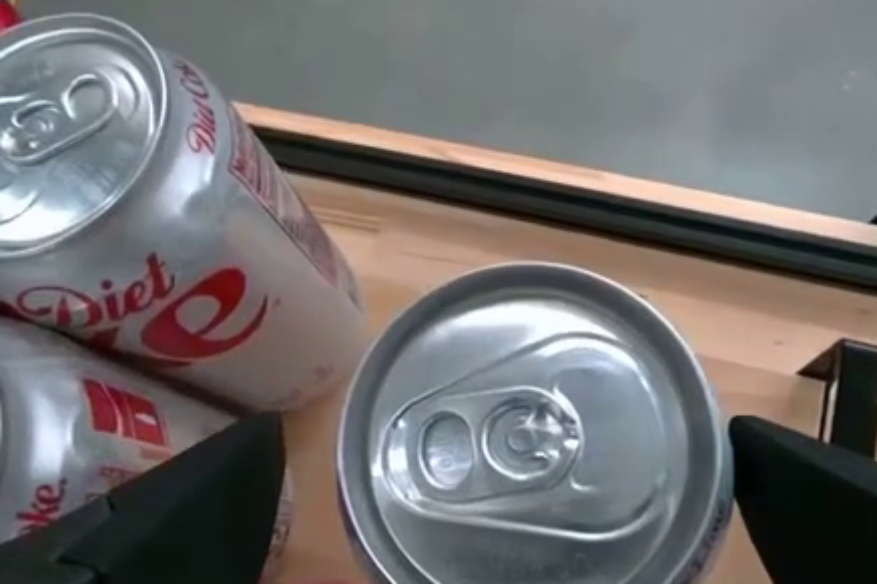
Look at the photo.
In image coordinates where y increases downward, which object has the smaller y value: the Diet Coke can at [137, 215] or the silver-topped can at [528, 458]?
The Diet Coke can
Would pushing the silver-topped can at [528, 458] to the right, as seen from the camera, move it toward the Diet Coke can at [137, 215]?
No
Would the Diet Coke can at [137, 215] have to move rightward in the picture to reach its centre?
Yes
